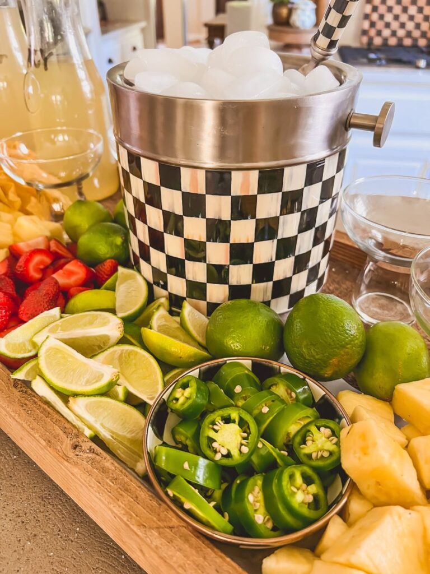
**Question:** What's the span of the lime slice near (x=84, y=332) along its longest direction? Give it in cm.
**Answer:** 6.6 centimetres.

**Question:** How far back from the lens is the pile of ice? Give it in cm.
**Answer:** 47.8 centimetres.

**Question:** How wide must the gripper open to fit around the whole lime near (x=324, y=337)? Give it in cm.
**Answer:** 5.4 centimetres.

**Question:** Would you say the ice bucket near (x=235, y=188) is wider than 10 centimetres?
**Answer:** Yes.

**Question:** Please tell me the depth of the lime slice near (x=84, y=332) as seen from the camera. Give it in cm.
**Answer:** 50.0 centimetres.

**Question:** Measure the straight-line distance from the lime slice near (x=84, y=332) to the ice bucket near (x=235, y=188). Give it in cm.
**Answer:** 15.1 centimetres.

